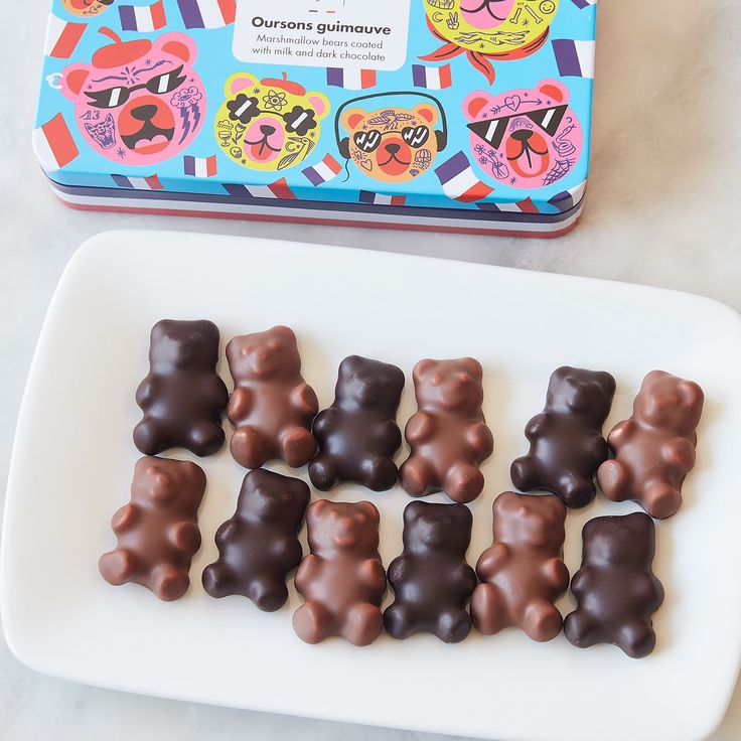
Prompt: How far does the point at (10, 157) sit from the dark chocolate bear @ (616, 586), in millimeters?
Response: Roughly 284 mm

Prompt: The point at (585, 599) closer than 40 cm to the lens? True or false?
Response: False

